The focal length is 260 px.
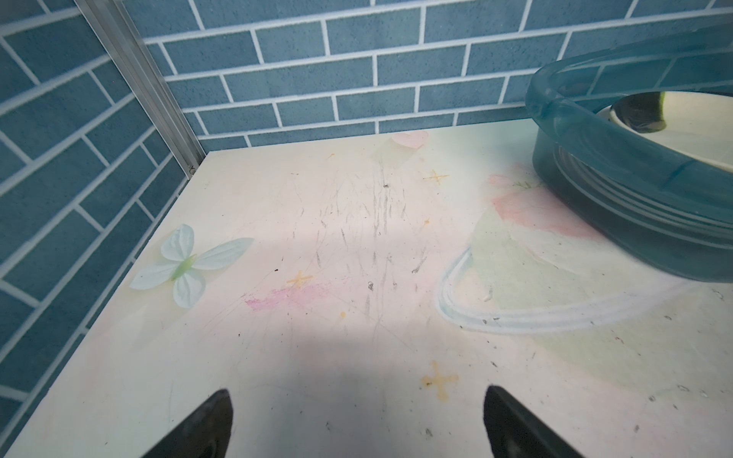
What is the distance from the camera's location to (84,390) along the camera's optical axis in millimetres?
187

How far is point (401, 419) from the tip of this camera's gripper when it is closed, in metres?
0.08

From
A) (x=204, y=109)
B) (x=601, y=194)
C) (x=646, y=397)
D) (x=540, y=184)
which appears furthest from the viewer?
(x=204, y=109)

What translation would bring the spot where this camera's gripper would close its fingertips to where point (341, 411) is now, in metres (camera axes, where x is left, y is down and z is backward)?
(0.010, 0.047, -0.066)

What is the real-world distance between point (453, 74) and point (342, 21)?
16.5 centimetres

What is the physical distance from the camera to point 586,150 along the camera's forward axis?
195mm

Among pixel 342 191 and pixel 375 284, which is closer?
pixel 375 284

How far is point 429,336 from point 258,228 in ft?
0.66

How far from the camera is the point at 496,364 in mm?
170

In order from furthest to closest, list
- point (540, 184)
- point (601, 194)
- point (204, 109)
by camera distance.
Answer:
point (204, 109) → point (540, 184) → point (601, 194)

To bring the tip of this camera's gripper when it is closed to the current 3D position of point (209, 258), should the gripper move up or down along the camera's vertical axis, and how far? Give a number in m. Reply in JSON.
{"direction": "up", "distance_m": 0.039}

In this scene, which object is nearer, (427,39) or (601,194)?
(601,194)

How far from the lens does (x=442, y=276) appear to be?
0.22 meters

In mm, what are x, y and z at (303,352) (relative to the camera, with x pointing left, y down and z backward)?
(40, 73, -188)

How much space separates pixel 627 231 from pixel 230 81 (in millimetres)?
483

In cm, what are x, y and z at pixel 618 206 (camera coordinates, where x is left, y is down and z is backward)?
(-20.8, -2.9, -20.4)

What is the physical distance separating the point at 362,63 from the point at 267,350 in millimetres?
357

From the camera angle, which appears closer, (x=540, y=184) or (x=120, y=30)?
(x=540, y=184)

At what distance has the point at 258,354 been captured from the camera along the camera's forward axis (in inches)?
7.47

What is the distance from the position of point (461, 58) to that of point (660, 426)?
0.39m

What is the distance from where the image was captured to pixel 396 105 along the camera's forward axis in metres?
0.39

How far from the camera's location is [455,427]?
150mm

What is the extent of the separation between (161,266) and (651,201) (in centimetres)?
41.2

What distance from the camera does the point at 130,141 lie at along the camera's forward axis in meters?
0.34

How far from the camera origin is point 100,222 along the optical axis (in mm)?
302

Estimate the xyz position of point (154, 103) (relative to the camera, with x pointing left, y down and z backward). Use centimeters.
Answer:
(29.1, -19.1, -36.6)

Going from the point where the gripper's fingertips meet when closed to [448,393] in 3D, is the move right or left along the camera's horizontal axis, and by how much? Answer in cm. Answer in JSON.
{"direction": "right", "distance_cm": 5.7}
